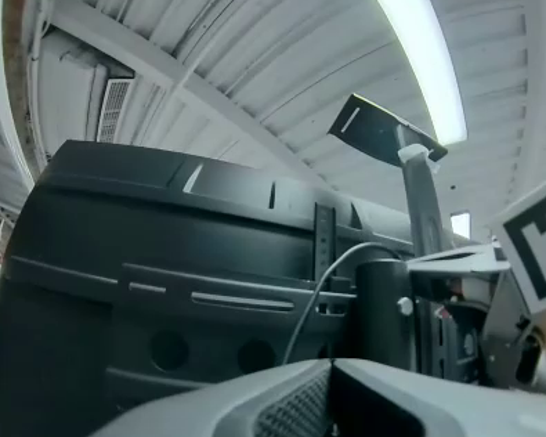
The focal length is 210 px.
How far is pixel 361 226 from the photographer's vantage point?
0.346 meters

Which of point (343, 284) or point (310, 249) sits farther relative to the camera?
point (310, 249)

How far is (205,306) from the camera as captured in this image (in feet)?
0.498

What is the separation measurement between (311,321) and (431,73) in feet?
3.959

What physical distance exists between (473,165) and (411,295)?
2.221 meters

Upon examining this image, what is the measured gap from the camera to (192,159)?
0.359 meters

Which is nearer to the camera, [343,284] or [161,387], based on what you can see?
[161,387]

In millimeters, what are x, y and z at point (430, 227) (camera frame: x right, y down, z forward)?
(215, 5, 236)

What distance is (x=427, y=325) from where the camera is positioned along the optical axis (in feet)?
0.555

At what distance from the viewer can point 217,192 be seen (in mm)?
325

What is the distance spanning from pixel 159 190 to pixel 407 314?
0.329 meters

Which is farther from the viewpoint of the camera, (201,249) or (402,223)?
(402,223)

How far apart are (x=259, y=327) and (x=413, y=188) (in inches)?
11.00

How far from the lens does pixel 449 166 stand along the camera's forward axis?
1.531 meters

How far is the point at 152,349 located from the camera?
0.432ft

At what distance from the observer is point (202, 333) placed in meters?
0.143

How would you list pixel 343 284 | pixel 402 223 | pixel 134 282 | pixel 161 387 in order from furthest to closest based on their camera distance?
1. pixel 402 223
2. pixel 343 284
3. pixel 134 282
4. pixel 161 387

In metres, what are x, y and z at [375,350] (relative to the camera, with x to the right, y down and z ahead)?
(0.074, 0.099, 0.123)

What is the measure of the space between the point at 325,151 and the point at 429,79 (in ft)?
3.549

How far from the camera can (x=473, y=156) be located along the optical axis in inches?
52.73

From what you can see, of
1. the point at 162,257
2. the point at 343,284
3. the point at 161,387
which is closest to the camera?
the point at 161,387

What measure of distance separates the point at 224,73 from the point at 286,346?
5.414 feet

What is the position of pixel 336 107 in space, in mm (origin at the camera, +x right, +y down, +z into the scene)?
(428, -833, 1434)
